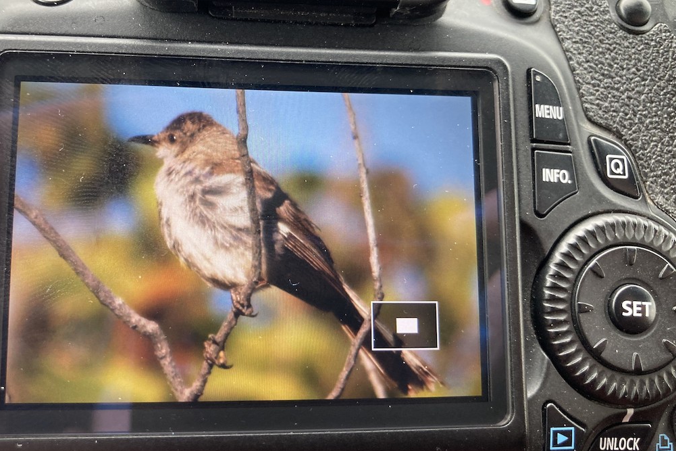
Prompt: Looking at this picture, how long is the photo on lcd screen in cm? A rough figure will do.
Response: 6 centimetres

